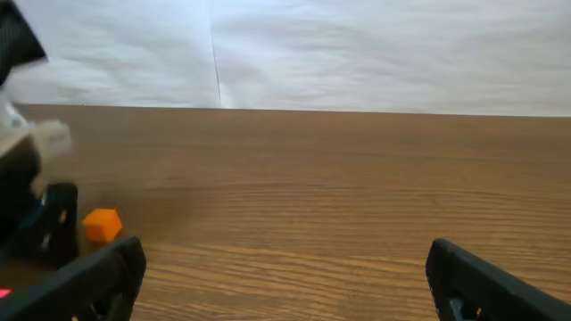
1. What distance separates the small orange cube from the camera?
A. 32.2 centimetres
B. 18.9 centimetres
A
2. Should the TCP slide left or right to align with the small orange cube?
A. right
B. left
B
